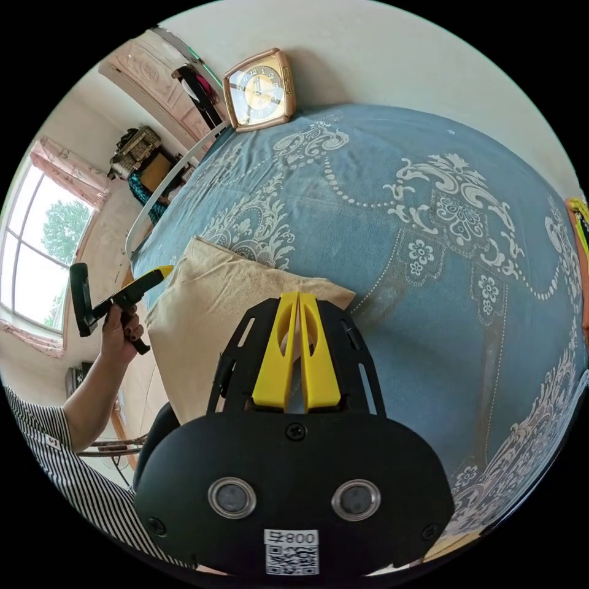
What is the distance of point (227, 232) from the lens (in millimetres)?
394

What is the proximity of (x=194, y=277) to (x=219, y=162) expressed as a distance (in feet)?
2.071

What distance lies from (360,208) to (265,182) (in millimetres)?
280

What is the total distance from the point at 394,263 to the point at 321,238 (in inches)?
5.08

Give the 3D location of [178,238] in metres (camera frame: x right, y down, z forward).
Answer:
(-0.416, -0.211, 0.502)

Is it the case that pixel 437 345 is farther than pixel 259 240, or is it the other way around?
pixel 259 240

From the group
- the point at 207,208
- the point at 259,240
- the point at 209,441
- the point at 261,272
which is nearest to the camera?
the point at 209,441

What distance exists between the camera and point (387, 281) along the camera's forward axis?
23.0 centimetres

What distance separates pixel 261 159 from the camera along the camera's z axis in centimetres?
46.0

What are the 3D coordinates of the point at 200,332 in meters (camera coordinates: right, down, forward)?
(-0.193, 0.066, 0.308)

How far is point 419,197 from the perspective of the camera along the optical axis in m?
0.238

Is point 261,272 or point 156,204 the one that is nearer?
point 261,272

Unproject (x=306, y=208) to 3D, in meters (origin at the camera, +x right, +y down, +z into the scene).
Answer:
(0.018, -0.183, 0.323)

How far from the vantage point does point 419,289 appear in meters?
0.208

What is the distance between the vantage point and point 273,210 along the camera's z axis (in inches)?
14.00

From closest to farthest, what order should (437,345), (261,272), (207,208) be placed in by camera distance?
(437,345)
(261,272)
(207,208)

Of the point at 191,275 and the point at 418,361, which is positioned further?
the point at 191,275

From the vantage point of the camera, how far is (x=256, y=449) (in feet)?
0.128

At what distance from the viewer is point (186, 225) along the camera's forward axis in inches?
20.04

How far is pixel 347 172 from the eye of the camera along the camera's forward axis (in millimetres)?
312

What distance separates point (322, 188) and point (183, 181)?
2.325m

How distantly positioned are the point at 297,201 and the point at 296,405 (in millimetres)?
379

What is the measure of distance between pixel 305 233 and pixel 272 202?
0.144 metres
